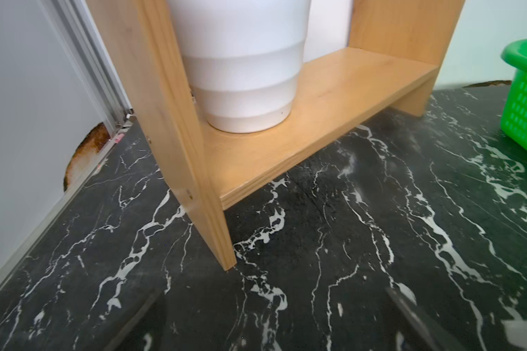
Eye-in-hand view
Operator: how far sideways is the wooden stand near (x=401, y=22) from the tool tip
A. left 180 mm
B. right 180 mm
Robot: B
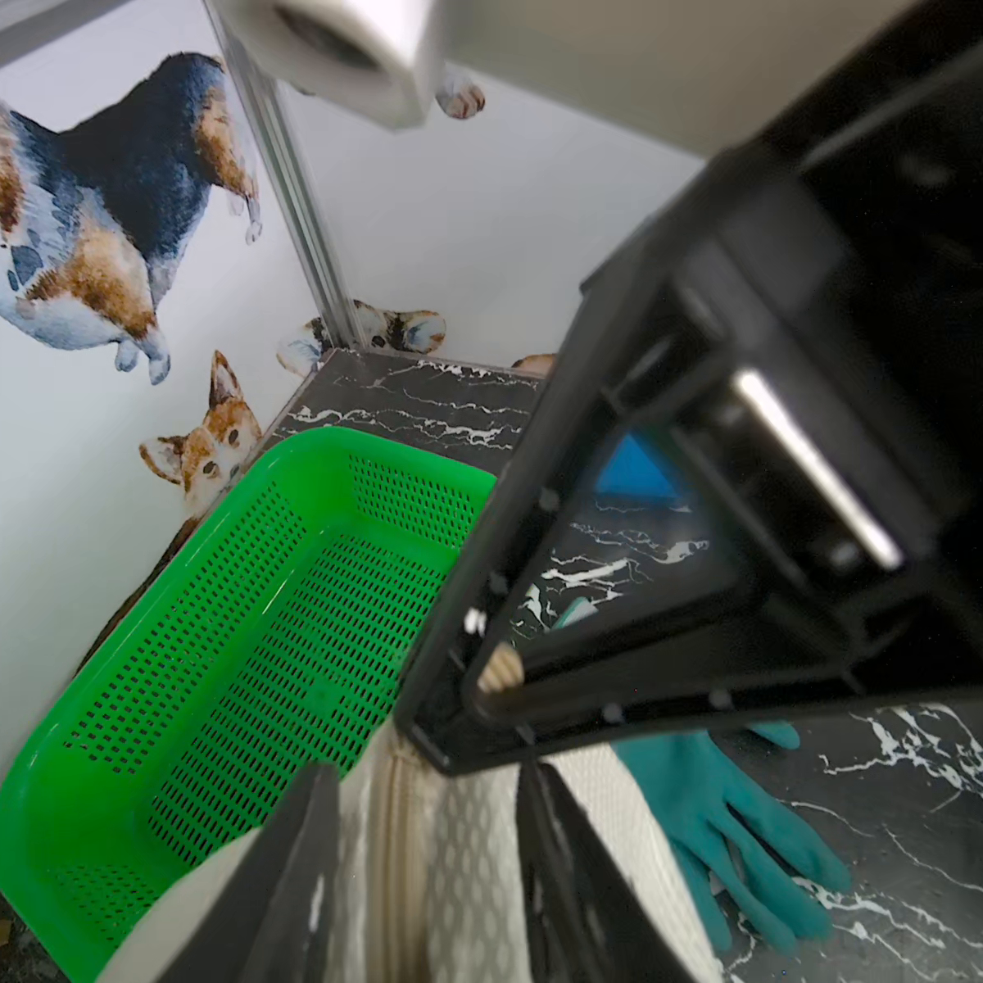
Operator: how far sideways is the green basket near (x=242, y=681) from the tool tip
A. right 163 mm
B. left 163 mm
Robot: B
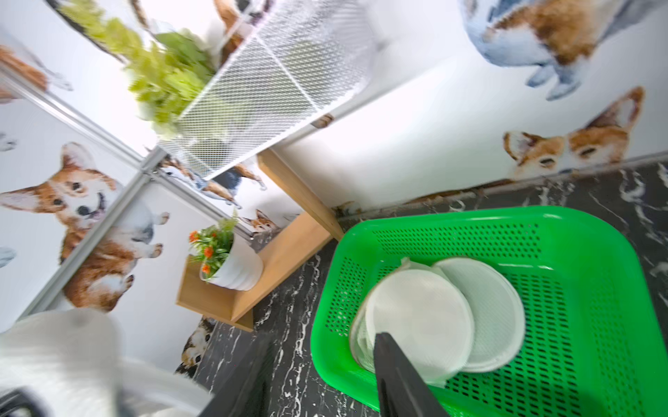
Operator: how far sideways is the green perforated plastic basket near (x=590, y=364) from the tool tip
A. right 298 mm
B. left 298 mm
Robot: A
